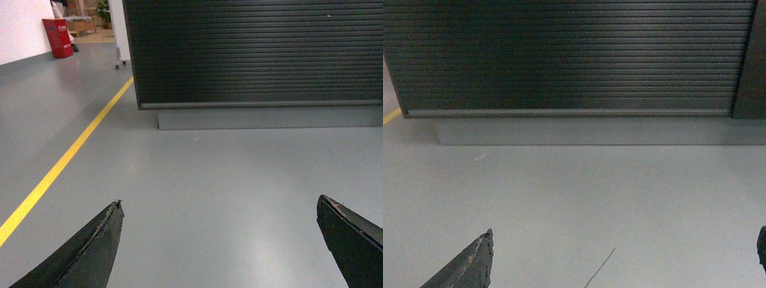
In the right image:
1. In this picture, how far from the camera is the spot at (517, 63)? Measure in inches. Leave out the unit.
49.4
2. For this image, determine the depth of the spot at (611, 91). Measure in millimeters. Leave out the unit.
1269
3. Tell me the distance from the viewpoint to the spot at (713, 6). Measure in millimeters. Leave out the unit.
1109
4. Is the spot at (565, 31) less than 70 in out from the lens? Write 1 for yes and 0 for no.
1
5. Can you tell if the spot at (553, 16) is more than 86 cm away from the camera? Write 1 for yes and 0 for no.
1
